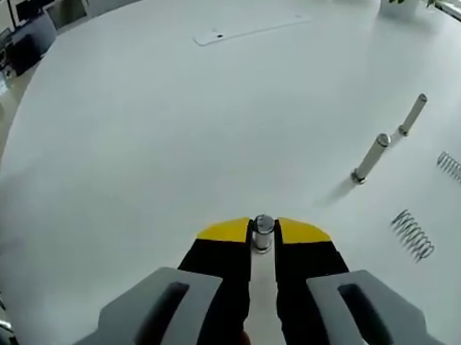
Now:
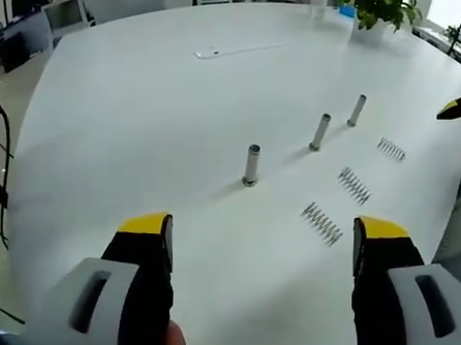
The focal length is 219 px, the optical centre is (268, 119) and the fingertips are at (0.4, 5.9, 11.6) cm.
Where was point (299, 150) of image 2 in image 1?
[340, 183]
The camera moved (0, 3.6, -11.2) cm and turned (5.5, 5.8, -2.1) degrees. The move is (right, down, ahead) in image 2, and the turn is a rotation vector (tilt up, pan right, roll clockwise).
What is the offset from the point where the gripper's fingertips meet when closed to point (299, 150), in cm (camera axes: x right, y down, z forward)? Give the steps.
Same point in image 1: (340, 183)
Lens distortion: small
With the camera's turn undone = (340, 183) rotated by (-5.5, -5.8, 2.1) degrees = (315, 207)
Parallax in y = 207 - 150 = 57 px
Pixels from centre = 207 - 119 = 88 px
Depth = (focal length × move down - pixels from centre × move ahead) / parallax = (219 × 3.6 - 88 × (-11.2)) / 57 = (788.4 - (-985.6)) / 57 = 1774 / 57 = 31.1 cm
Right of the camera = (x - centre x) × depth / focal length = (299 - 268) × 31.1 / 219 = 4.4 cm
Down from the camera = (y - centre y) × depth / focal length = (150 - 119) × 31.1 / 219 = 4.4 cm
Offset = (right, down, depth) - fingertips = (4.4, 4.4, 31.1) - (0.4, 5.9, 11.6) = (4.0, -1.5, 19.5) cm
If I closed now, would that point be between the fingertips? no
